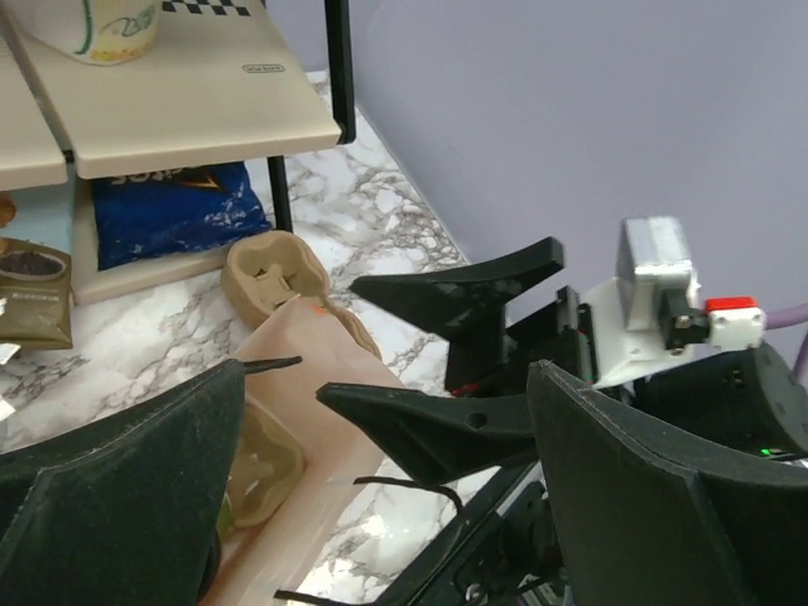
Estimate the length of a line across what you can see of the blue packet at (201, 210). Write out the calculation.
True size ~ 17.1 cm
Edges: (97, 225), (261, 203)
Apparent size = sqrt((261 - 97)**2 + (225 - 203)**2) = 165 px
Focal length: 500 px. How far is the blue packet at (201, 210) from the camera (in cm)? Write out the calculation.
Distance = focal length * true size / apparent size = 500 * 17.1 / 165 = 51.8 cm
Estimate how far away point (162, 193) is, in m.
0.537
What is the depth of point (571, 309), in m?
0.261
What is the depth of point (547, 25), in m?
0.658
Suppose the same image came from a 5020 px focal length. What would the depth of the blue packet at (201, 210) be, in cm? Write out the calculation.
Distance = focal length * true size / apparent size = 5020 * 17.1 / 165 = 520.3 cm
